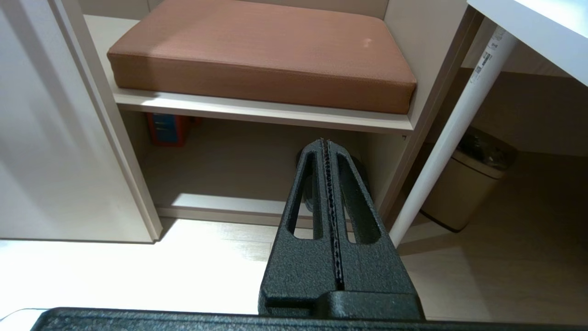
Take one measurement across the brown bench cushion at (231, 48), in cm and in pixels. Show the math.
Actual size ≈ 67.7 cm
Edges: (120, 38), (407, 65)
Size in pixels = √((407 − 120)² + (65 − 38)²) = 288 px
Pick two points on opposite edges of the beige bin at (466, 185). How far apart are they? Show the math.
Actual size ≈ 33.1 cm
Edges: (442, 225), (495, 138)
Size in pixels = √((495 − 442)² + (225 − 138)²) = 102 px
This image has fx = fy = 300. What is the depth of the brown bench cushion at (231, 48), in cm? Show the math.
Distance from the camera = focal length × actual size / size in pixels = 300 × 67.7 / 288 = 70.5 cm
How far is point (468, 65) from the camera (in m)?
0.573
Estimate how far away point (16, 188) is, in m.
0.705
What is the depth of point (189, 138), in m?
1.125
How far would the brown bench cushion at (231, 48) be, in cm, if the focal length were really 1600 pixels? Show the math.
Distance from the camera = focal length × actual size / size in pixels = 1600 × 67.7 / 288 = 376.1 cm
